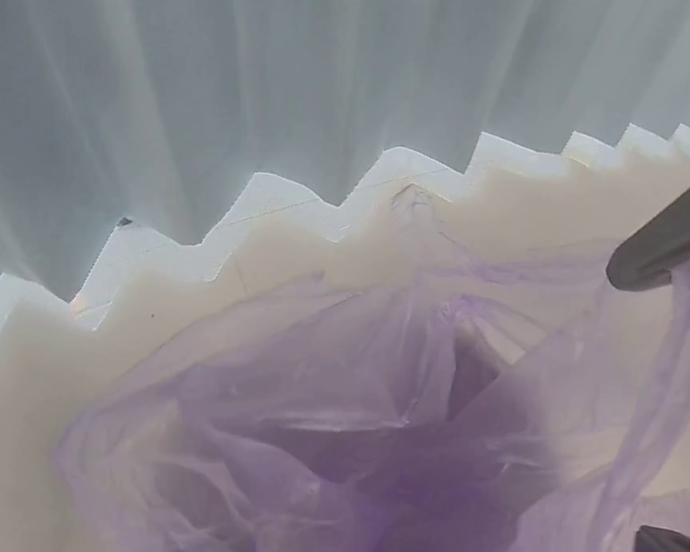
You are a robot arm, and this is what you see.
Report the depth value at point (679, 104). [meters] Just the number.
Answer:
0.708
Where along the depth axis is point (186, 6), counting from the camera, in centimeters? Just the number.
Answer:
35.2
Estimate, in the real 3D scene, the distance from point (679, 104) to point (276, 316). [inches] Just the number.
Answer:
37.0
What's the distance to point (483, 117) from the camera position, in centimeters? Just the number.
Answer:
56.2
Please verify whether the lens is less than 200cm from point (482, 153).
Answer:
yes
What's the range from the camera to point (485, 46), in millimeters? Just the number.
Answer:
483
